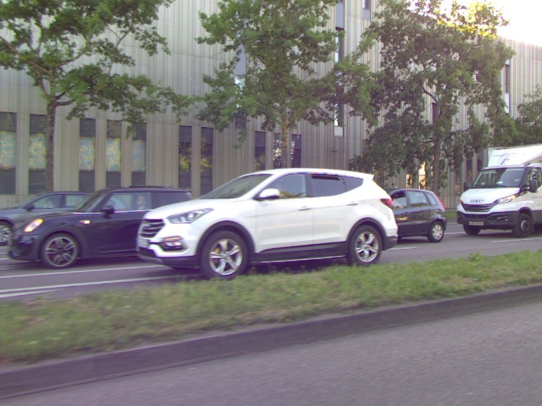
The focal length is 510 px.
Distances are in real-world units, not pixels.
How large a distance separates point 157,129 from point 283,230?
2037cm

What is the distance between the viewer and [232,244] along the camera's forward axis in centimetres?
747

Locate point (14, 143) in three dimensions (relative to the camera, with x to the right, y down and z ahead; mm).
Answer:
(-11920, -2658, 23292)

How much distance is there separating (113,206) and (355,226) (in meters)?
4.46

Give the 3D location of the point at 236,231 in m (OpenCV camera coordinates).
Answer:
(-0.51, 0.39, 7.44)

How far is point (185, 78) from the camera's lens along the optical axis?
27519 mm

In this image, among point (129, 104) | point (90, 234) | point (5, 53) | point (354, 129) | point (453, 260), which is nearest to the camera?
point (453, 260)

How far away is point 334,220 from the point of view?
27.7 feet

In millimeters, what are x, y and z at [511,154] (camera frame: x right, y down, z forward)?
(7754, -1504, 16470)

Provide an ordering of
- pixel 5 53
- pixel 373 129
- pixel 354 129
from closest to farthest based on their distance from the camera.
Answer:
pixel 5 53 < pixel 373 129 < pixel 354 129

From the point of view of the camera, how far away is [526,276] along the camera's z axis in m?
6.89

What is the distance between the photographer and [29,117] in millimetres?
23584

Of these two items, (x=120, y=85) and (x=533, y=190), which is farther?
(x=120, y=85)

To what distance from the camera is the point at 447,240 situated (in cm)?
1293

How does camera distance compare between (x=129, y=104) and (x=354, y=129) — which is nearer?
(x=129, y=104)

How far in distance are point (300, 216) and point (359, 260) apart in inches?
47.2

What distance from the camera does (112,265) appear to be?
335 inches

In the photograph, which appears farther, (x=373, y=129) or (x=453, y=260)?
(x=373, y=129)

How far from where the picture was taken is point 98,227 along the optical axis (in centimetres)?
928

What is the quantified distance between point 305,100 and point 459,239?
11.6 meters

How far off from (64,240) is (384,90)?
2088 cm

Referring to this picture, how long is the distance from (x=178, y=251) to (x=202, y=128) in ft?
71.5

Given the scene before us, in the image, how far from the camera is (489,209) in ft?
50.7
